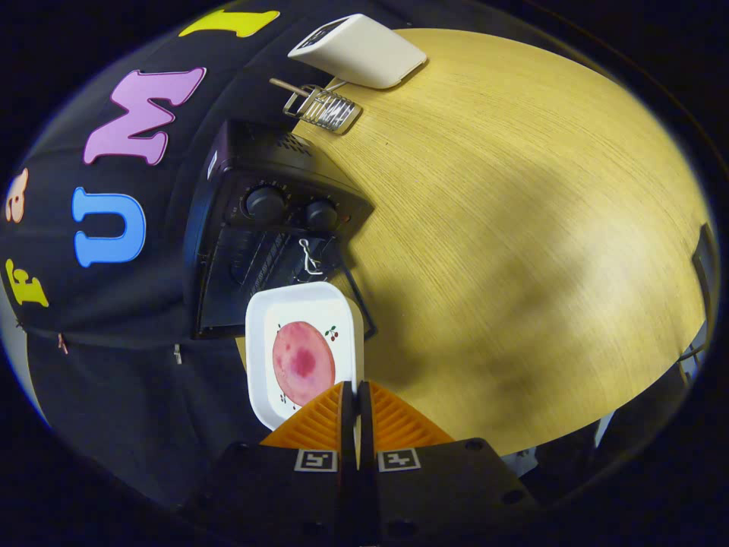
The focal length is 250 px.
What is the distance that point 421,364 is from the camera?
0.892 ft

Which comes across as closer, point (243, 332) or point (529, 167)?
point (529, 167)

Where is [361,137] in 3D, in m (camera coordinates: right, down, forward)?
(-0.003, -0.244, 0.333)

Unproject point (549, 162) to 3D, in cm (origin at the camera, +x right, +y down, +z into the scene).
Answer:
(17.3, -12.1, 16.1)

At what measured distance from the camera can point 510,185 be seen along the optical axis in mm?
195

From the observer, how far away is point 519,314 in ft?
0.65

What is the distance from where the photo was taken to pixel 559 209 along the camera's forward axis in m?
0.16

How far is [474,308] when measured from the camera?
230mm

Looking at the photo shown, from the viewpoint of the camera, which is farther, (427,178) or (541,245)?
(427,178)

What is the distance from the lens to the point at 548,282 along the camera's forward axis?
177mm

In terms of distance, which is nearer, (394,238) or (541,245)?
(541,245)

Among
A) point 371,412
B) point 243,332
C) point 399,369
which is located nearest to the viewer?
point 371,412

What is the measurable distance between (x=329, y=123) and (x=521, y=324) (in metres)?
0.42

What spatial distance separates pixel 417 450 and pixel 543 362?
0.19m

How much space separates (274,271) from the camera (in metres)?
0.32

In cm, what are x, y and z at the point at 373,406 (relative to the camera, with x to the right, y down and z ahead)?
(0.5, 7.7, 10.9)

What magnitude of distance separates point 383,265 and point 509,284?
0.16 metres

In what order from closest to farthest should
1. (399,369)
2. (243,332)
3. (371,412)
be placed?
(371,412)
(399,369)
(243,332)

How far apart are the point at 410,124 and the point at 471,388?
37.6 cm

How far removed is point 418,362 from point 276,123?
2.506 feet

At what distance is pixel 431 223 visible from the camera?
26.1 centimetres

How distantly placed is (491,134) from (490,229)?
123 millimetres

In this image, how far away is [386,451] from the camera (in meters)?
0.07
